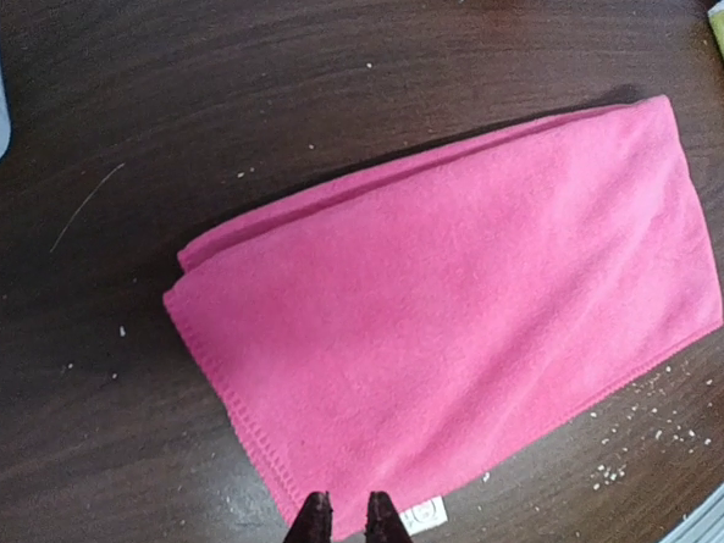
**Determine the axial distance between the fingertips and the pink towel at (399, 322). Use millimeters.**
The pink towel at (399, 322) lies ahead of the gripper tips, along the gripper axis, by 91 millimeters.

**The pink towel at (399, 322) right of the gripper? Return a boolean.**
True

